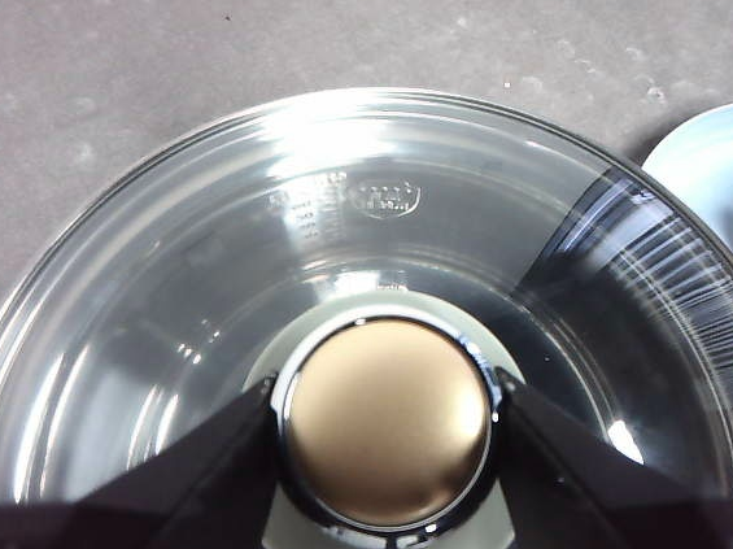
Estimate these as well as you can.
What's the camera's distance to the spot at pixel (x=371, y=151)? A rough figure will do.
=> 8 in.
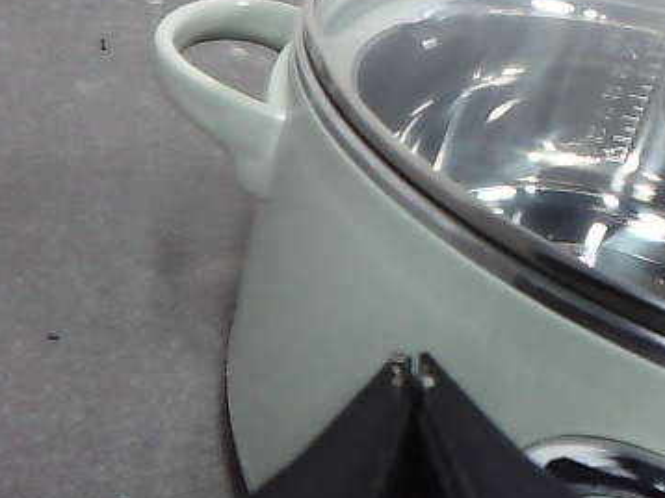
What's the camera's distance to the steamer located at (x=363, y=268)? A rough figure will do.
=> 7 in.
